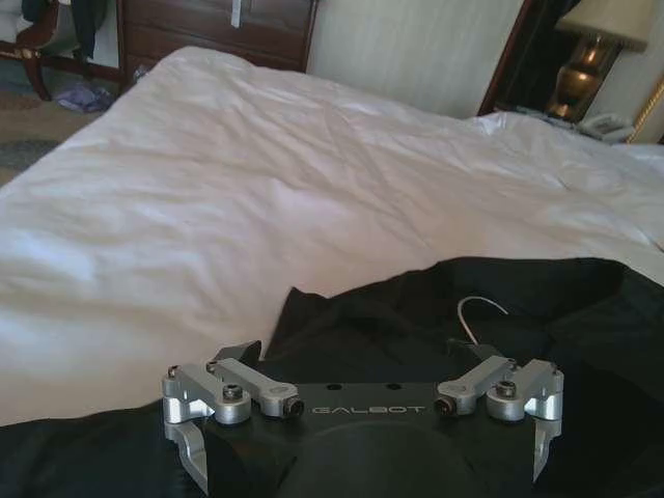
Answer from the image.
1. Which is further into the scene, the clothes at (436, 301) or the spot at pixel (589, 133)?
The spot at pixel (589, 133)
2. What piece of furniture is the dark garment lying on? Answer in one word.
Bed
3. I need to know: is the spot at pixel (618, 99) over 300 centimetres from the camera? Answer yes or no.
No
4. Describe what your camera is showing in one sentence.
My gripper is above a black garment with a metal hanger hook showing, spread on white bedding in a room with wooden furniture and a lamp.
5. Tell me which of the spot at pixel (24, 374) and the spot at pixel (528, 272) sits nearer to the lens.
The spot at pixel (24, 374)
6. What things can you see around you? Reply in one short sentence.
I can see a bed with white bedding, a black garment, a hanger hook, a lamp, a wooden cabinet and part of a chair.
